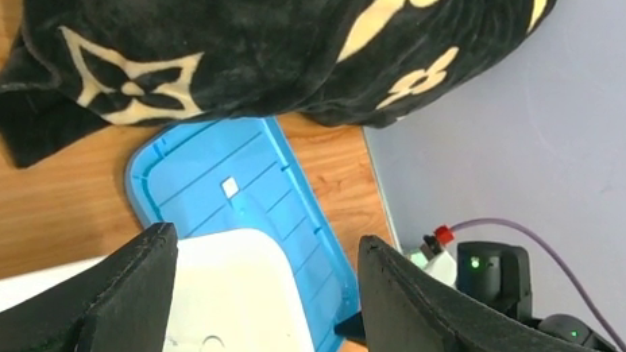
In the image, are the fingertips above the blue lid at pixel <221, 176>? No.
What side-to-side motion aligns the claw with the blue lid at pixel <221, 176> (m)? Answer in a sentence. The horizontal offset in the image from the tool tip to the blue lid at pixel <221, 176> is 0.057 meters to the left.
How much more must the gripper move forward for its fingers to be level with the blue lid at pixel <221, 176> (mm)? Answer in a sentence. Along where the gripper points, the separation between its tips and the blue lid at pixel <221, 176> is 295 millimeters.
